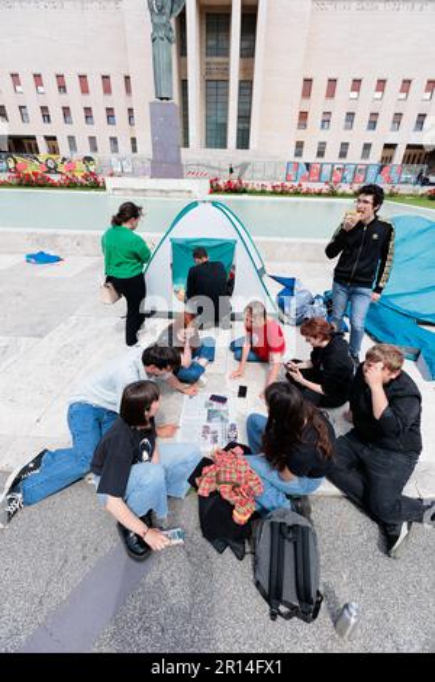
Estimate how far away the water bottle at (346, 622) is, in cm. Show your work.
Endpoints: (354, 602), (339, 636)
Actual size ≈ 18.6 cm
Apparent size = √((354 − 339)² + (636 − 602)²) = 37 px
Focal length ≈ 320 px
Distance from the camera = focal length × actual size ÷ apparent size = 320 × 18.6 ÷ 37 = 160.9 cm
